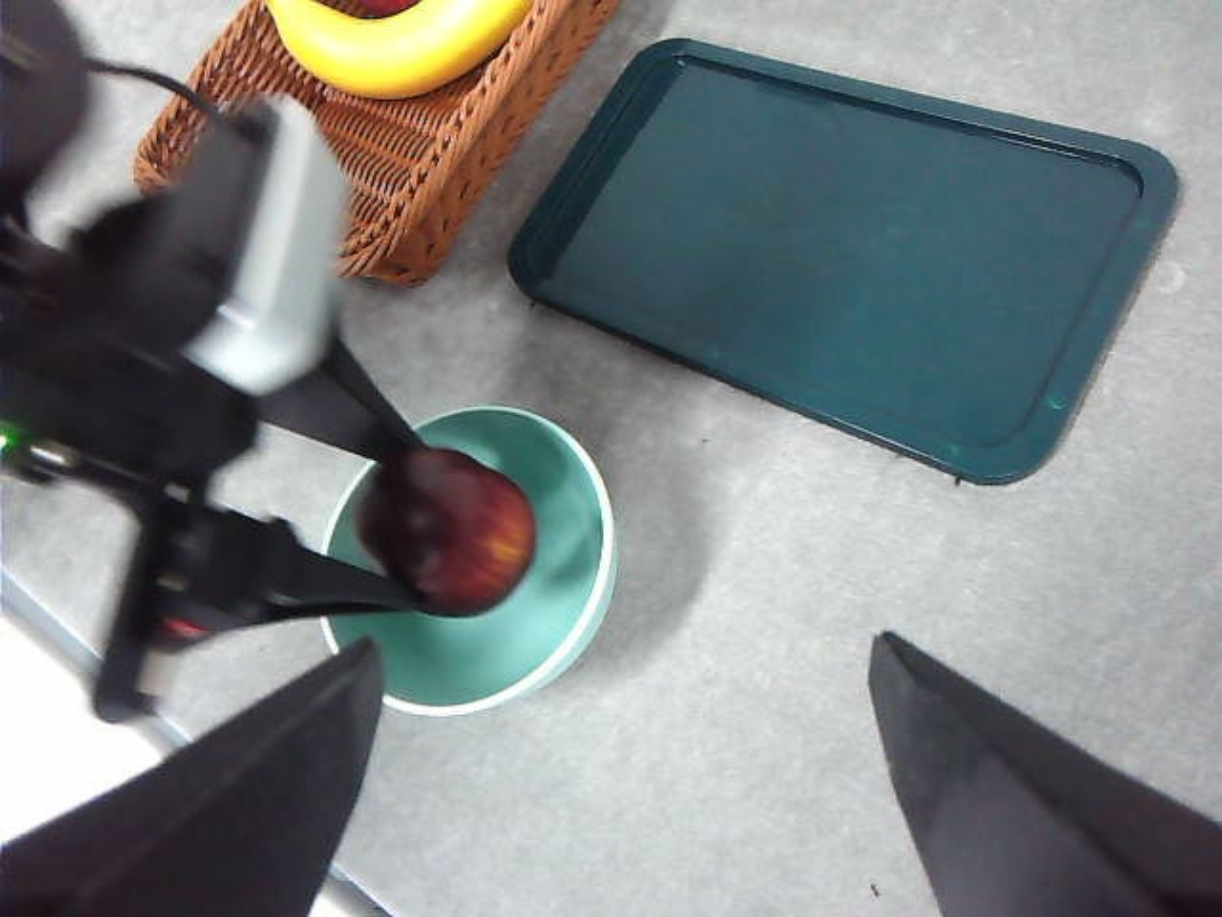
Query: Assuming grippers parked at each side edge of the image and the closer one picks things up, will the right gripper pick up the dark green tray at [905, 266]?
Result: yes
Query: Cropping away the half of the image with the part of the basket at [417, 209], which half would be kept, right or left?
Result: right
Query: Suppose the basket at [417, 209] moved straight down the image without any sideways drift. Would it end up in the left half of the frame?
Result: yes
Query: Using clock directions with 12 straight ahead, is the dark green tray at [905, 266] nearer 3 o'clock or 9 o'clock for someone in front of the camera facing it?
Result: 9 o'clock
